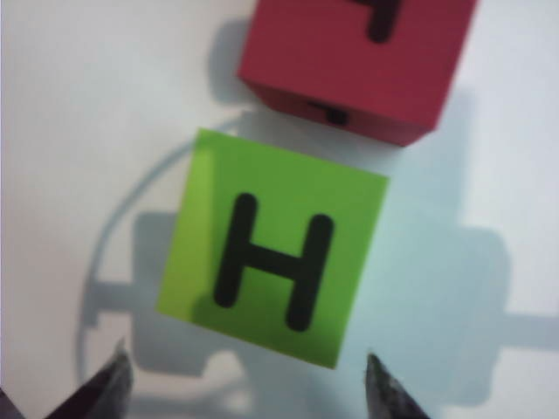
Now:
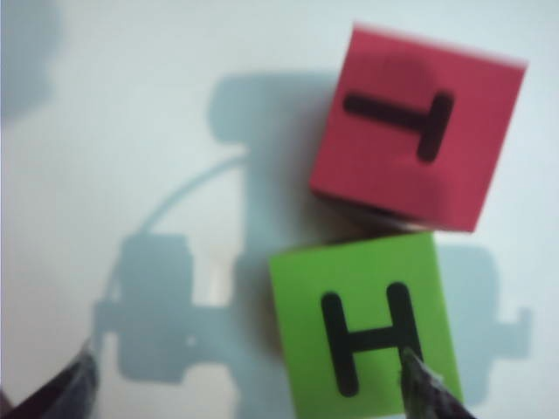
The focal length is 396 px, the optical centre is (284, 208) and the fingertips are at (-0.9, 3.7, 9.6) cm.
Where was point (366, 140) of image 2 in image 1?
[305, 16]
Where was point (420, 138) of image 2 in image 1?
[372, 13]
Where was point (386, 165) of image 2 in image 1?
[328, 48]
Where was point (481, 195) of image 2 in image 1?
[442, 85]
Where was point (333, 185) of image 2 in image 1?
[266, 75]
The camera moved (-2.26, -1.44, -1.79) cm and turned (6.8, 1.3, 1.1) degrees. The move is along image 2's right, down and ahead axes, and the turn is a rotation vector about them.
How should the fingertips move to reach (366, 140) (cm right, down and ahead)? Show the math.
Match in image 1: (305, 16)
Lens distortion: small
Without the rotation = (305, 16) rotated by (-6.8, -1.3, -1.1) degrees = (292, 71)
Shift in x = 292 - 366 = -74 px
Pixels from centre = 292 - 284 = 8 px
Depth = (focal length * move right - pixels from centre * move ahead) / shift = (396 * (-2.26) - 8 * (-1.79)) / (-74) = (-894.96 - (-14.32)) / (-74) = -880.64 / (-74) = 11.9 cm
Right of the camera = (x - centre x) * depth / focal length = (366 - 284) * 11.9 / 396 = 2.5 cm
Down from the camera = (y - centre y) * depth / focal length = (140 - 208) * 11.9 / 396 = -2.0 cm
From the fingertips = (right, down, depth) - fingertips = (2.5, -2.0, 11.9) - (-0.9, 3.7, 9.6) = (3.4, -5.7, 2.3) cm
If I closed now, would that point be between the fingertips? no
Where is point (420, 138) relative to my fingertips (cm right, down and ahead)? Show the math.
Match in image 1: (372, 13)
Lens distortion: small
Without the rotation = (372, 13) rotated by (-6.8, -1.3, -1.1) degrees = (355, 68)
Shift in y = 68 - 138 = -70 px
Pixels from centre = 68 - 208 = -140 px
Depth = (focal length * move down - pixels from centre * move ahead) / shift = (396 * (-1.44) - (-140) * (-1.79)) / (-70) = (-570.24 - 250.6) / (-70) = -820.84 / (-70) = 11.7 cm
Right of the camera = (x - centre x) * depth / focal length = (420 - 284) * 11.7 / 396 = 4.0 cm
Down from the camera = (y - centre y) * depth / focal length = (138 - 208) * 11.7 / 396 = -2.1 cm
From the fingertips = (right, down, depth) - fingertips = (4.0, -2.1, 11.7) - (-0.9, 3.7, 9.6) = (4.9, -5.8, 2.1) cm
If I closed now, would that point be between the fingertips? no
